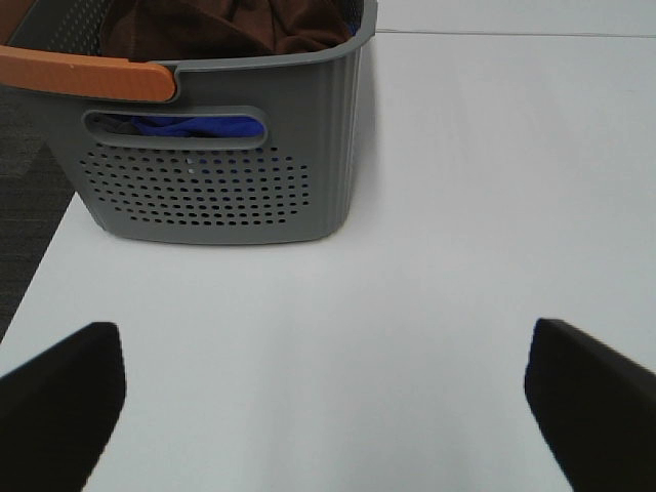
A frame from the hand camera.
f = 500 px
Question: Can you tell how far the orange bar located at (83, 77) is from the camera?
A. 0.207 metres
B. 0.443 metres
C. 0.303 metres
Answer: C

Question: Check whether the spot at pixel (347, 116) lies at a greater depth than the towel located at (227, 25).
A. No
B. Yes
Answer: A

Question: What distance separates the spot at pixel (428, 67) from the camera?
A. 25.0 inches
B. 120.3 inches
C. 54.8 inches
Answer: A

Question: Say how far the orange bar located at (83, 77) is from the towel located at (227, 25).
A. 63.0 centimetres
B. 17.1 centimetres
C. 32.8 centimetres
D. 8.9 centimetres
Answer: B

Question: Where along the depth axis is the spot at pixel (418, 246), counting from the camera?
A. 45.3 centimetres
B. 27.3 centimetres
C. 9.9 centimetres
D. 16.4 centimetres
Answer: A

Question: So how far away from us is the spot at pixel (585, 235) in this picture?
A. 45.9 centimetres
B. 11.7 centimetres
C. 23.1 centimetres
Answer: A

